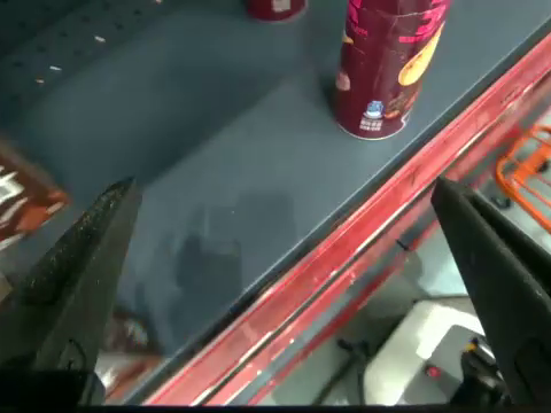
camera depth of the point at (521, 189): 1289 mm
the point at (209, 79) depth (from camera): 332 mm
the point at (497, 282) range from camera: 97 mm
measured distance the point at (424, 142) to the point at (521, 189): 1201 mm
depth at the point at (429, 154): 310 mm
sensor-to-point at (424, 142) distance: 314 mm
